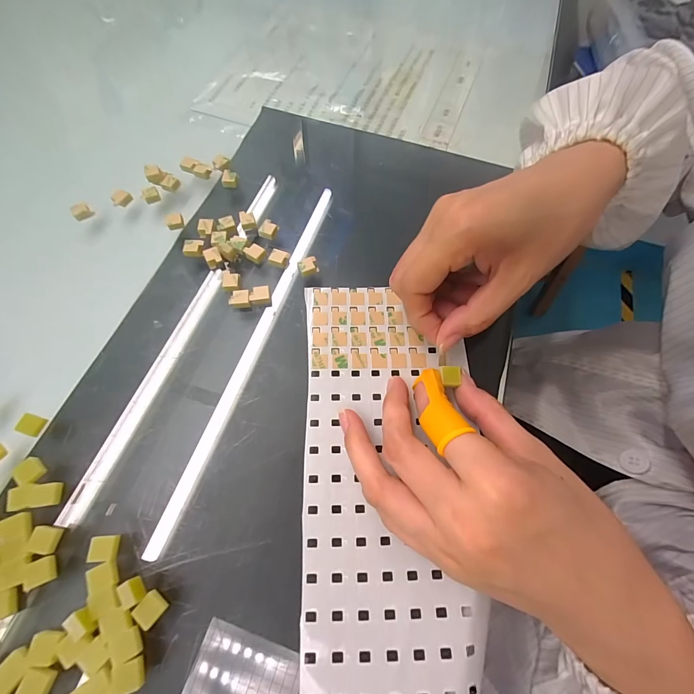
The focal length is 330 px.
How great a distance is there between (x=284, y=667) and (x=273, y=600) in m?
0.328

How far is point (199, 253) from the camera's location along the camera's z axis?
0.226 m

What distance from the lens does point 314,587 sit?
0.154m

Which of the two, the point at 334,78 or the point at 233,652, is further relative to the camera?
the point at 233,652

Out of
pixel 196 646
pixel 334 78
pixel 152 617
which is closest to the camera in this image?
pixel 152 617

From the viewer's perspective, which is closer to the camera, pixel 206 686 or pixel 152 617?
pixel 152 617

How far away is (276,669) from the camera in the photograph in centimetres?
190.3

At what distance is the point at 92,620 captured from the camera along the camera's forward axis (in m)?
0.143

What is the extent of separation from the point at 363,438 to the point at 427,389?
0.041m

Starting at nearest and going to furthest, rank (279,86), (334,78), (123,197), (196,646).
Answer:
(123,197) → (279,86) → (334,78) → (196,646)

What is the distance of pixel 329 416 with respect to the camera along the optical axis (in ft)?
0.614

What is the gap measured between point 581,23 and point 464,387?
930 mm

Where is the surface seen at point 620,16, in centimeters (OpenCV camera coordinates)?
(44.8, -54.1, 54.3)

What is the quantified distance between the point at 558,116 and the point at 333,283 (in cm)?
97.1

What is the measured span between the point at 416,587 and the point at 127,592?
0.129 metres

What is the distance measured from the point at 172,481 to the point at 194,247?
33.30 inches

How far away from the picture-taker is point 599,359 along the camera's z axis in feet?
1.094

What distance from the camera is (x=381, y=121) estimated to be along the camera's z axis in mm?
297

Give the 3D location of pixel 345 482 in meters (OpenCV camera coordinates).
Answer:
(-0.001, 0.071, 0.173)

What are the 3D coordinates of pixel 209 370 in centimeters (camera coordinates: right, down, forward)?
(-40.2, 6.9, 96.6)

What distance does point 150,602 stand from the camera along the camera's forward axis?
148mm

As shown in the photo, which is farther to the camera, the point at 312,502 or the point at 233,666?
the point at 233,666

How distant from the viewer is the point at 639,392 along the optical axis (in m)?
0.299
